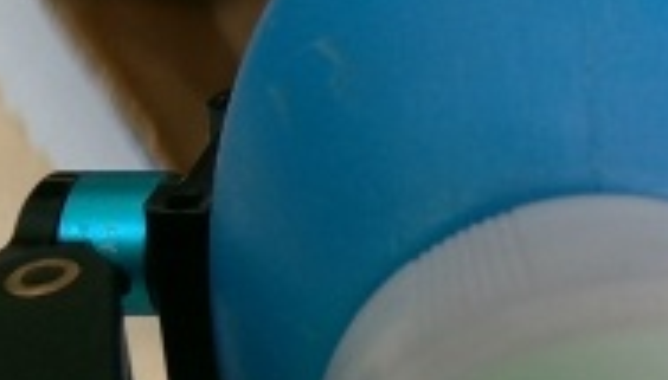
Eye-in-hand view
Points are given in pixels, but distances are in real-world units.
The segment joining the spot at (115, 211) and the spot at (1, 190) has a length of 396 mm.
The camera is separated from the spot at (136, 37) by 299 mm.
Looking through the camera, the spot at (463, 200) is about 78 mm away.
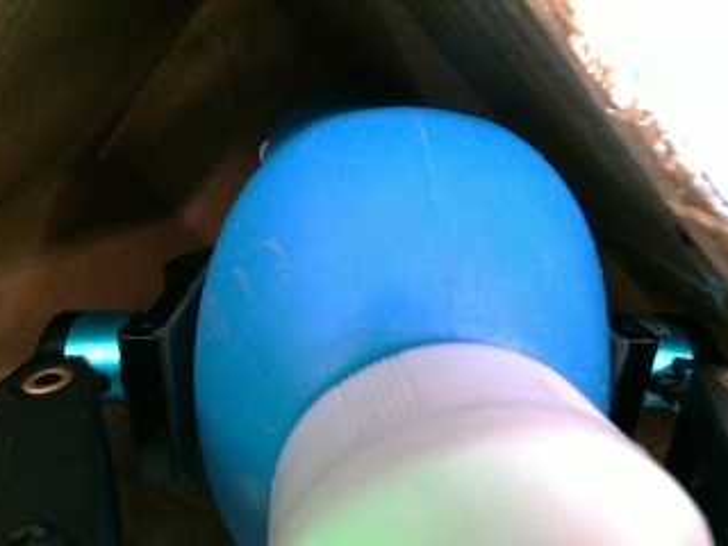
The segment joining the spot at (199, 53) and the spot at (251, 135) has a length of 37 mm.
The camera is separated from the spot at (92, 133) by 164 mm.
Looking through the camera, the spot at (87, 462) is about 58 mm away.
